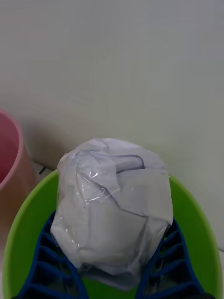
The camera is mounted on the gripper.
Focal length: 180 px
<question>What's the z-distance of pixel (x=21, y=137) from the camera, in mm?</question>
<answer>Maybe 205 mm.</answer>
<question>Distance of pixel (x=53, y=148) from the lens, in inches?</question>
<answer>Maybe 14.8 in.</answer>
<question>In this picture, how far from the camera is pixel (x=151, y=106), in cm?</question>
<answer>About 22.9 cm from the camera.</answer>
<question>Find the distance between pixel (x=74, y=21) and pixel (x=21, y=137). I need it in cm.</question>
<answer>Roughly 14.0 cm.</answer>
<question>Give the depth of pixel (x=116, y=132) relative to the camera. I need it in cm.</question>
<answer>Around 27.8 cm.</answer>
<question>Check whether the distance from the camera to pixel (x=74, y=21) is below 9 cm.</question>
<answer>no</answer>
